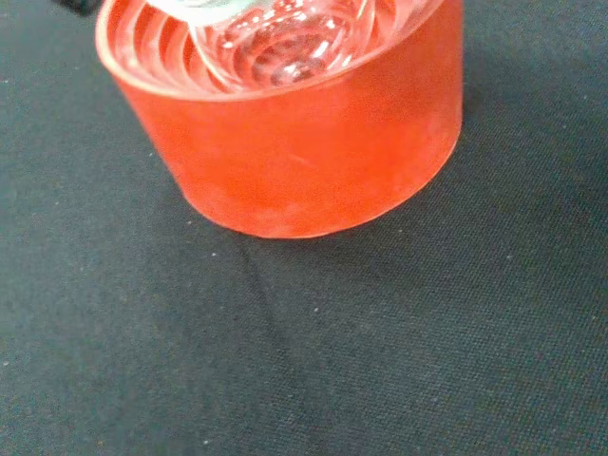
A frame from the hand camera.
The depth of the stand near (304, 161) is 5.3 in.
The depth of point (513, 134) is 6.5 in.
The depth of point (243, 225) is 6.3 in.
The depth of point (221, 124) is 5.0 in.
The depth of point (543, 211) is 5.8 in.
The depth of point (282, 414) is 5.1 in.
